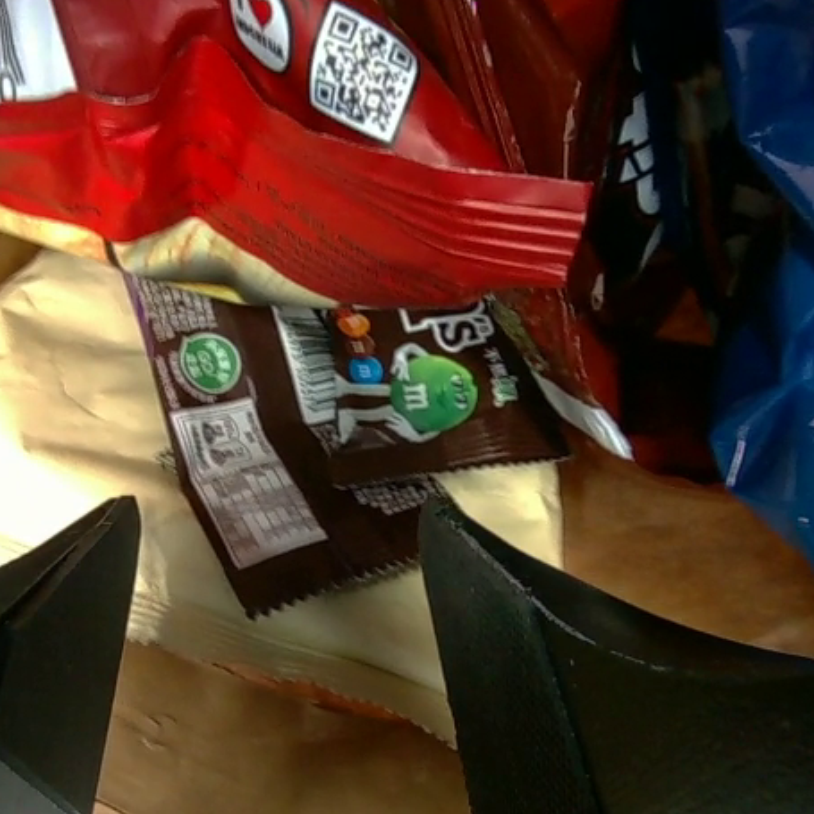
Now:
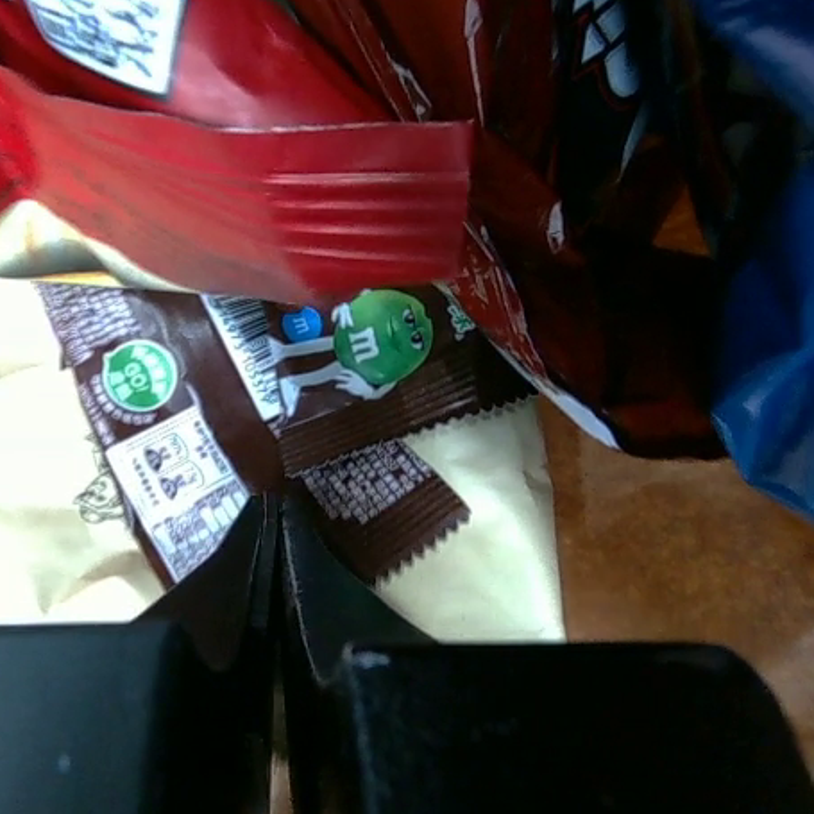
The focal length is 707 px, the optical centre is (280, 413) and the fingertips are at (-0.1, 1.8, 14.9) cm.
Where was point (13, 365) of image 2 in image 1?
[111, 350]
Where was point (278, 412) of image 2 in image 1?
[321, 422]
